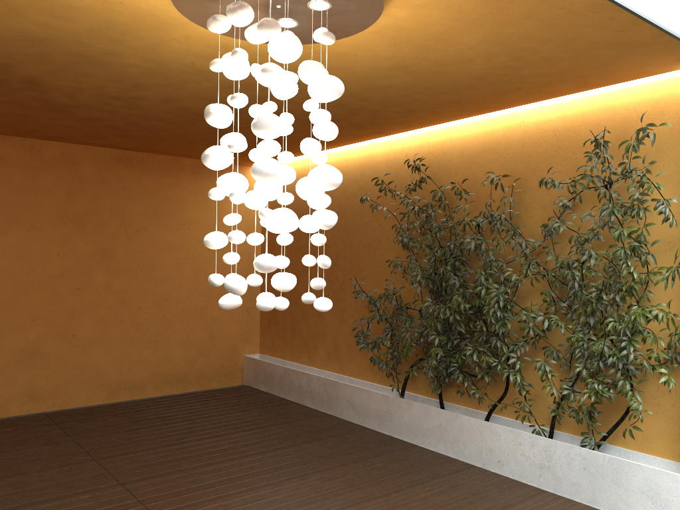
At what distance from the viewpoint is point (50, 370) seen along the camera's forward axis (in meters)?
6.54

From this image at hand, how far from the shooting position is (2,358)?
6.25 metres

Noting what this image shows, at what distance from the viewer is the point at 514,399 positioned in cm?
472

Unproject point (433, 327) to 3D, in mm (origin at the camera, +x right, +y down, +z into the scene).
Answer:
(788, 614, 4975)

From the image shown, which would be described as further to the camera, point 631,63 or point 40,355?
point 40,355

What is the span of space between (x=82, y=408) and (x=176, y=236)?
2.28m

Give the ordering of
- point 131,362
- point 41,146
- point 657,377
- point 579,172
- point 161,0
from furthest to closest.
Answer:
point 131,362, point 41,146, point 579,172, point 657,377, point 161,0

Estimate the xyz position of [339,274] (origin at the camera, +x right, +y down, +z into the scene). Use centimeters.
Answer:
(0, 23, 683)

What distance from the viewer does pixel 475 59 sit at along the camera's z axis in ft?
12.2

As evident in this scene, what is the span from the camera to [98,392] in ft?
22.5

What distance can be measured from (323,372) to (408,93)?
12.2 ft

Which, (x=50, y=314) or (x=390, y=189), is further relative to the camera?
(x=50, y=314)

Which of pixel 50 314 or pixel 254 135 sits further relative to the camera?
pixel 50 314

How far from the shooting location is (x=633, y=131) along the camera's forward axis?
4.21m

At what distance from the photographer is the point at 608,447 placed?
169 inches

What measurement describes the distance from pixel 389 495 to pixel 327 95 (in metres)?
3.01

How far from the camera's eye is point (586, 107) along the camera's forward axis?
4.49 metres

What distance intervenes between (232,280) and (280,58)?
3.41 feet

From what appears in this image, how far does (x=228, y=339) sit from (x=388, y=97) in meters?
4.47

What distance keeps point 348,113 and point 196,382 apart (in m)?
4.27

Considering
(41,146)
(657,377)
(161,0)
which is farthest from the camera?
(41,146)

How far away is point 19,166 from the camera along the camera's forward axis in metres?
6.34

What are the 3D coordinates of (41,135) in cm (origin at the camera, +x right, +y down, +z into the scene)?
(-317, -127, 626)
